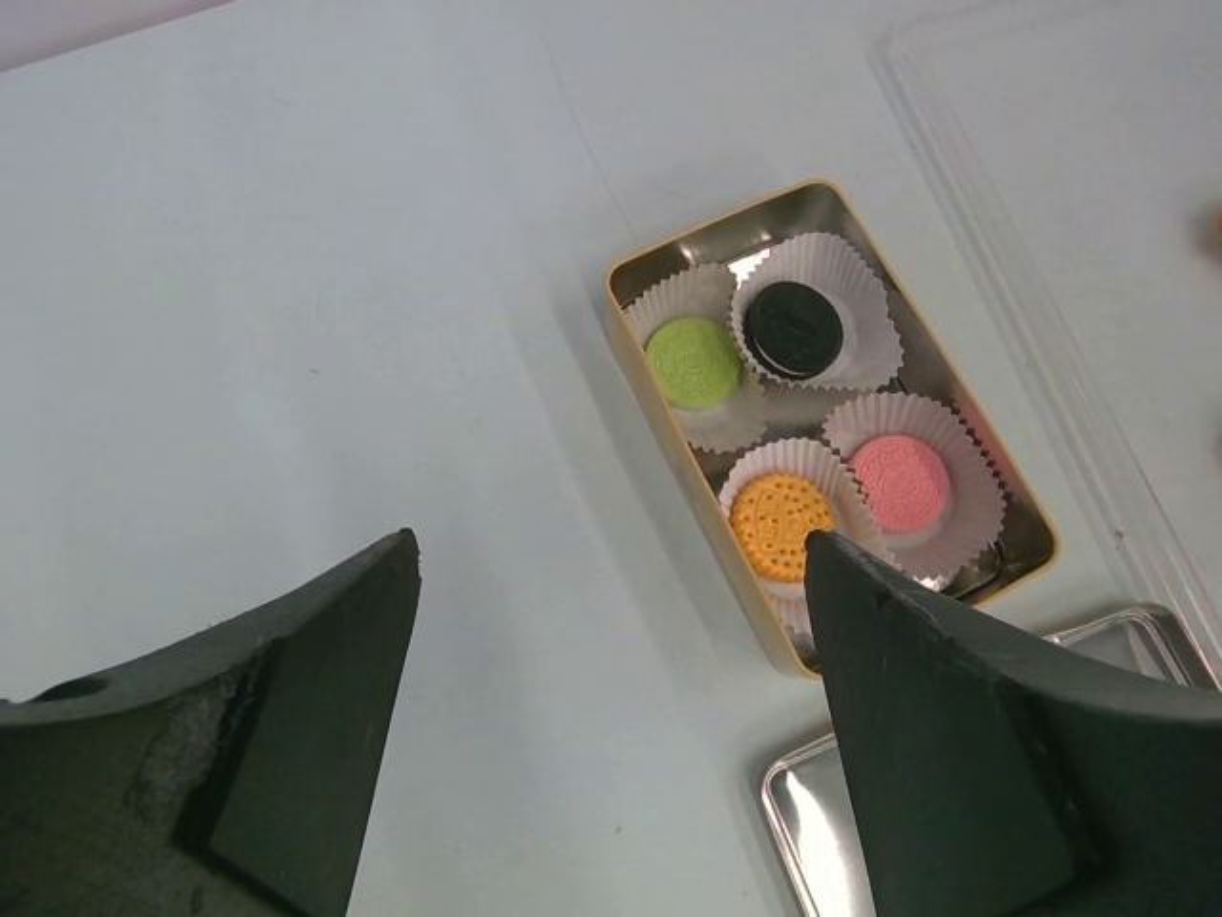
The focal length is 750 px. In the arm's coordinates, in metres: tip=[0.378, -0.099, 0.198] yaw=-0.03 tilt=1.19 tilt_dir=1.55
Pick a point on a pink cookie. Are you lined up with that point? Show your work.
Pink cookie: pixel (902, 472)
Where the gripper would land if lowered straight down: (628, 635)
Error right in the picture ≈ 0.122 m
Error up in the picture ≈ 0.067 m
Picture right, in the arm's axes = (cos(yaw), sin(yaw)) = (cos(-0.03), sin(-0.03)) = (1.000, -0.030)
Picture up, in the arm's axes = (-sin(yaw), cos(yaw)) = (0.030, 1.000)
Move = error right · picture right + error up · picture up = 0.122 · (1.000, -0.030) + 0.067 · (0.030, 1.000) = (0.124, 0.063) m
New position = tip + move = (0.378, -0.099) + (0.124, 0.063) = (0.502, -0.036) m
Distance to move = √(0.124² + 0.063²) = 0.139 m
Lined up (within 0.02 m)? 0.139 ≥ 0.02, so no
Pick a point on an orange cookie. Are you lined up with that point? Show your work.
Orange cookie: pixel (778, 511)
Where the gripper would land if lowered straight down: (628, 635)
Error right in the picture ≈ 0.066 m
Error up in the picture ≈ 0.049 m
Picture right, in the arm's axes = (cos(yaw), sin(yaw)) = (cos(-0.03), sin(-0.03)) = (1.000, -0.030)
Picture up, in the arm's axes = (-sin(yaw), cos(yaw)) = (0.030, 1.000)
Move = error right · picture right + error up · picture up = 0.066 · (1.000, -0.030) + 0.049 · (0.030, 1.000) = (0.067, 0.047) m
New position = tip + move = (0.378, -0.099) + (0.067, 0.047) = (0.445, -0.052) m
Distance to move = √(0.067² + 0.047²) = 0.082 m
Lined up (within 0.02 m)? 0.082 ≥ 0.02, so no
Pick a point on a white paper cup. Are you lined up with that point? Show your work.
White paper cup: pixel (816, 258)
Where the gripper would land if lowered straight down: (628, 635)
Error right in the picture ≈ 0.090 m
Error up in the picture ≈ 0.166 m
Picture right, in the arm's axes = (cos(yaw), sin(yaw)) = (cos(-0.03), sin(-0.03)) = (1.000, -0.030)
Picture up, in the arm's axes = (-sin(yaw), cos(yaw)) = (0.030, 1.000)
Move = error right · picture right + error up · picture up = 0.090 · (1.000, -0.030) + 0.166 · (0.030, 1.000) = (0.095, 0.163) m
New position = tip + move = (0.378, -0.099) + (0.095, 0.163) = (0.473, 0.064) m
Distance to move = √(0.095² + 0.163²) = 0.189 m
Lined up (within 0.02 m)? 0.189 ≥ 0.02, so no
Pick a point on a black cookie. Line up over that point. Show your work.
Black cookie: pixel (791, 323)
Where the gripper would land if lowered straight down: (628, 635)
Error right in the picture ≈ 0.077 m
Error up in the picture ≈ 0.135 m
Picture right, in the arm's axes = (cos(yaw), sin(yaw)) = (cos(-0.03), sin(-0.03)) = (1.000, -0.030)
Picture up, in the arm's axes = (-sin(yaw), cos(yaw)) = (0.030, 1.000)
Move = error right · picture right + error up · picture up = 0.077 · (1.000, -0.030) + 0.135 · (0.030, 1.000) = (0.081, 0.133) m
New position = tip + move = (0.378, -0.099) + (0.081, 0.133) = (0.459, 0.034) m
Distance to move = √(0.081² + 0.133²) = 0.156 m
Already lined up (within 0.02 m)? 0.156 ≥ 0.02, so no
